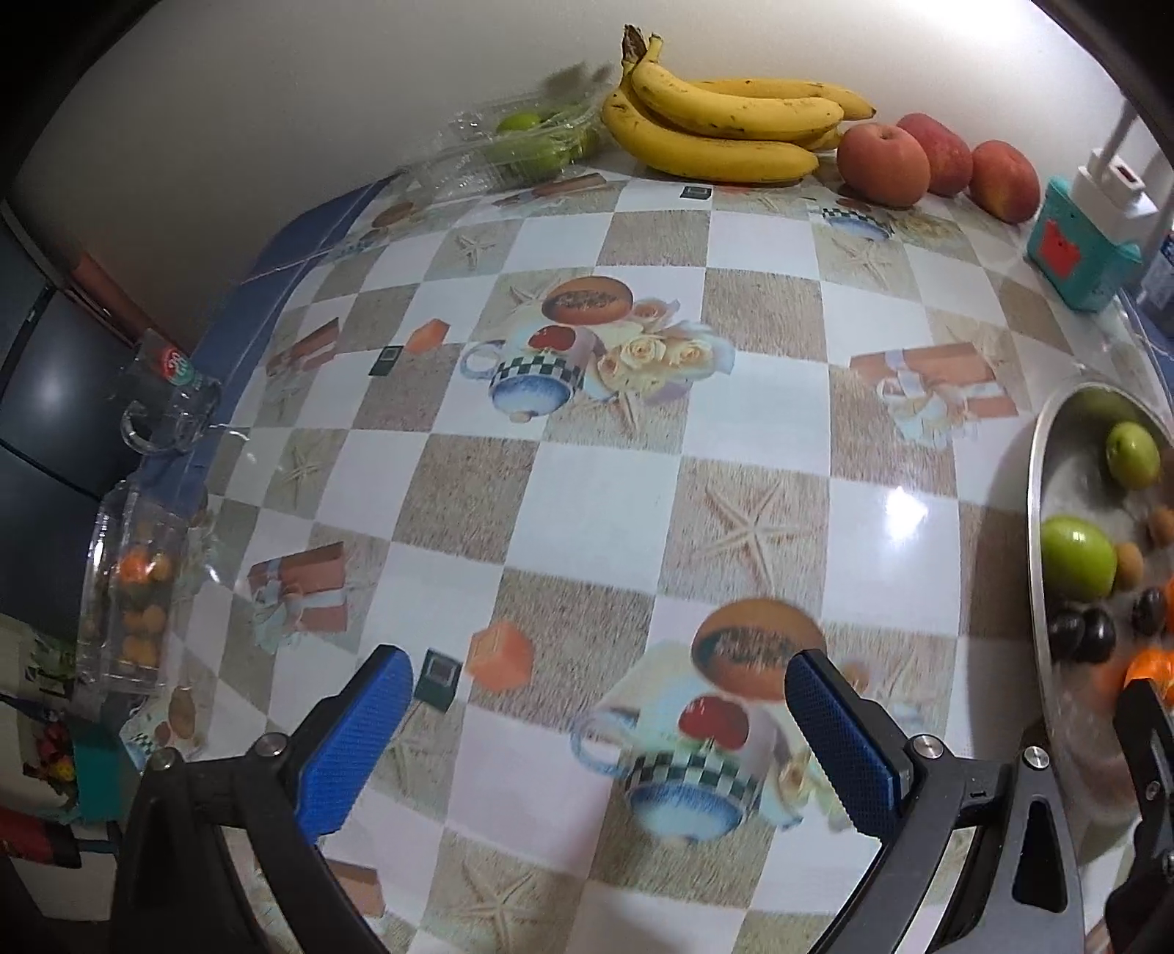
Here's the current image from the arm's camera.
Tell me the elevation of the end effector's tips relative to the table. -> 0.045 m.
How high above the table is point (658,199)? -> 0.000 m.
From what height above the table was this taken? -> 0.176 m.
